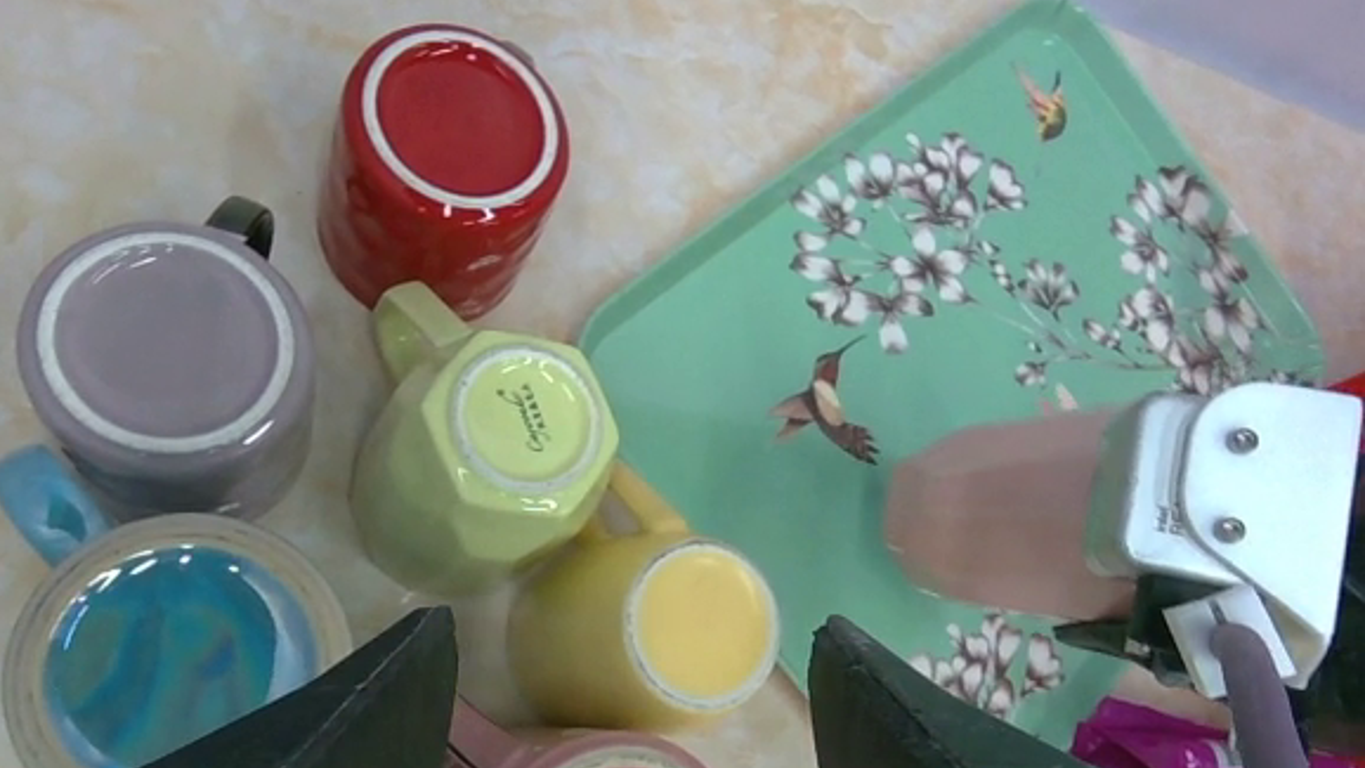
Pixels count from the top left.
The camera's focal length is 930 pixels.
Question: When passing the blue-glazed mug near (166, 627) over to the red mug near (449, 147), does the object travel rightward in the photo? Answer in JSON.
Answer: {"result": "yes"}

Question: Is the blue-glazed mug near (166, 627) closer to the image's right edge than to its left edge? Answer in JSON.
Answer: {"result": "no"}

